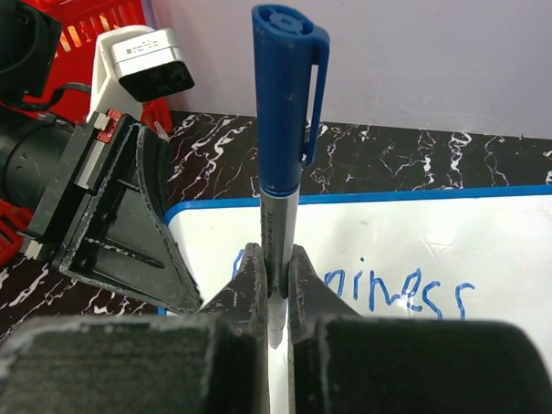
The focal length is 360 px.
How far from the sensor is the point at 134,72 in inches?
8.53

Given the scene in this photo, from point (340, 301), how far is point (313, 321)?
0.053ft

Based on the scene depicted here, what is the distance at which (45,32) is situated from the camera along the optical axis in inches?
8.77

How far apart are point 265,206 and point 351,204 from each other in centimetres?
12.4

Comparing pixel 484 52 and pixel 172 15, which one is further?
pixel 172 15

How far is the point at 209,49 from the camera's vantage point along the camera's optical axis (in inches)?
22.52

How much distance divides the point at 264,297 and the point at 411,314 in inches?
4.88

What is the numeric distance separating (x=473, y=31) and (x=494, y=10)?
28mm

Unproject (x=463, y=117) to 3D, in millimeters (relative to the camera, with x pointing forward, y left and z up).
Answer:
(487, -261, 125)

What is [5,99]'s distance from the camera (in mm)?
225

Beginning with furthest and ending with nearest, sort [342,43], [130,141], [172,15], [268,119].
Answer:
[172,15], [342,43], [130,141], [268,119]

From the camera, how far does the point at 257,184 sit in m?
0.49

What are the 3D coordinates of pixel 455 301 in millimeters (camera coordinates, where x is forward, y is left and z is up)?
(193, -99, -52)

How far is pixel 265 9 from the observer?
0.212 feet

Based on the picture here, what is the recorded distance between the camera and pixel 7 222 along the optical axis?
437 millimetres

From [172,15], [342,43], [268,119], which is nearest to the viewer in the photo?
[268,119]

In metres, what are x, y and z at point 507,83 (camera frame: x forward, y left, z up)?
(0.437, -0.290, 0.155)

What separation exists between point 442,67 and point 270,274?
0.45 metres

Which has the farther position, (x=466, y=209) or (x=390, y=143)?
(x=390, y=143)

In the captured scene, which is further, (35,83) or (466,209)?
(35,83)

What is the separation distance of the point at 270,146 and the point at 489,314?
17.5 centimetres

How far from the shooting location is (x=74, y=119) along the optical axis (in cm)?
46.1

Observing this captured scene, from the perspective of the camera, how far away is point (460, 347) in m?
0.03
